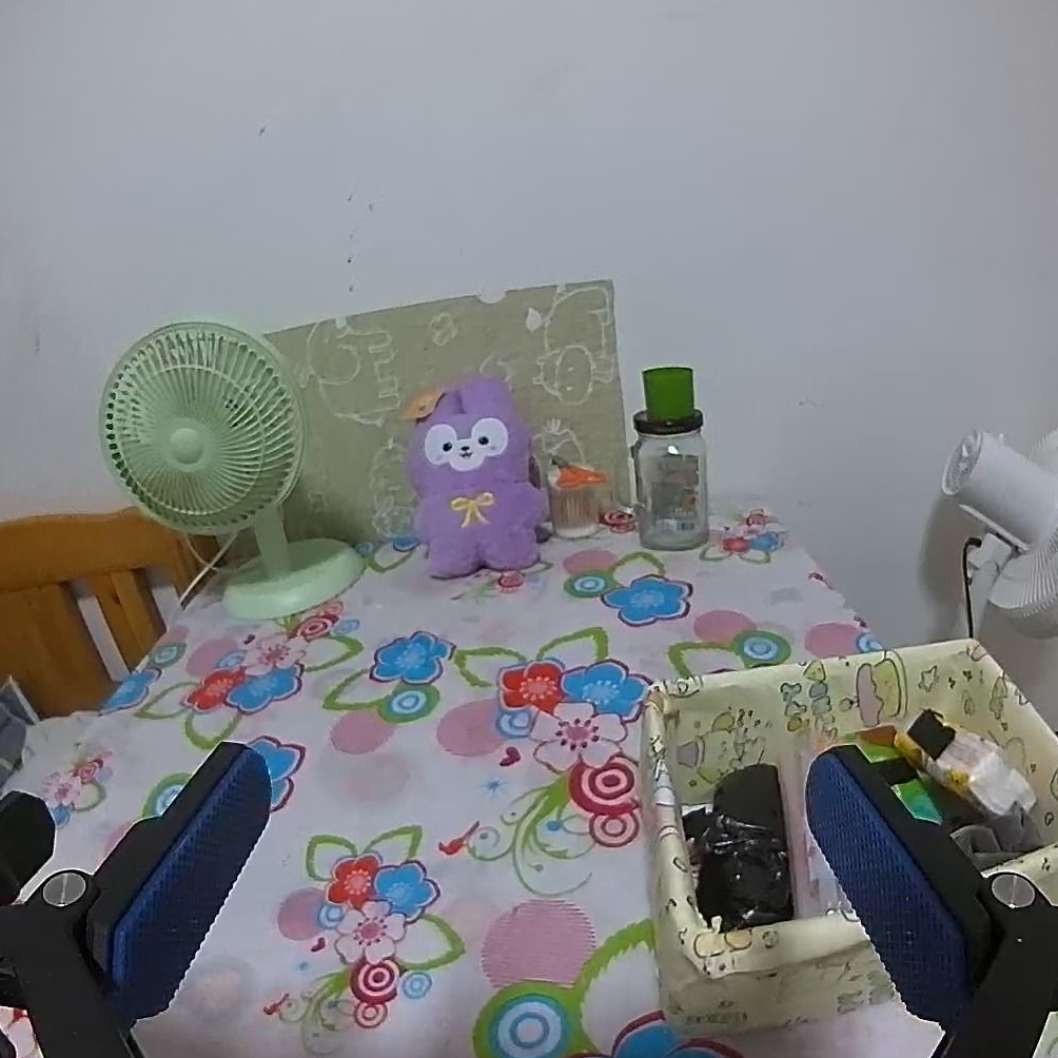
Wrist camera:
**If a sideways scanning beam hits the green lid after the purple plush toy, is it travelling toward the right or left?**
Right.

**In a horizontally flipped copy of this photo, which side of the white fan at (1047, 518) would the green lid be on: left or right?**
Right.

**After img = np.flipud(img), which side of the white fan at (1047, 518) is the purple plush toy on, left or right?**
Left.

